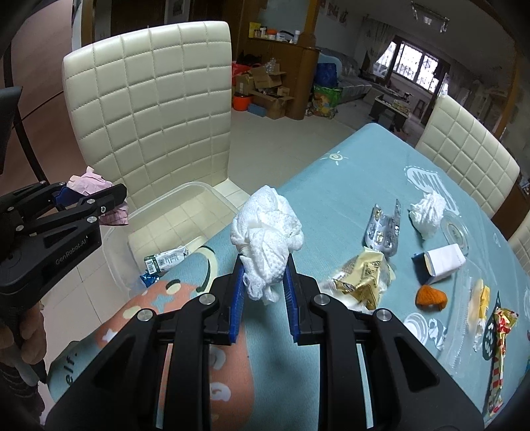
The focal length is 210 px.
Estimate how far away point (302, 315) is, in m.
0.070
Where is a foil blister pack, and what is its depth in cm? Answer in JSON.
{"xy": [383, 232], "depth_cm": 20.5}
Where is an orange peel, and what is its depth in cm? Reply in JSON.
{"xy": [431, 297], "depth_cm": 14.3}
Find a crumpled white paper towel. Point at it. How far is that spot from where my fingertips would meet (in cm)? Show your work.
Where the fingertips would meet: pixel (266, 269), depth ≈ 12.9 cm
Crumpled white paper towel: pixel (267, 237), depth ≈ 11.1 cm
Ahead = object depth − fingertip depth = 11.1 − 12.9 = -1.8 cm
Right of the fingertips ≈ 0.0 cm
Down from the fingertips ≈ -2.3 cm
Straight-line distance = √(ahead² + right² + down²) = √((-1.8)² + 0.0² + (-2.3)²) = 2.9 cm
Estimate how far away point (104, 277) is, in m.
0.712
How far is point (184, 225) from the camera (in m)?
0.543
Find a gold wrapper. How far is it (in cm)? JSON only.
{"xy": [359, 280], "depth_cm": 14.3}
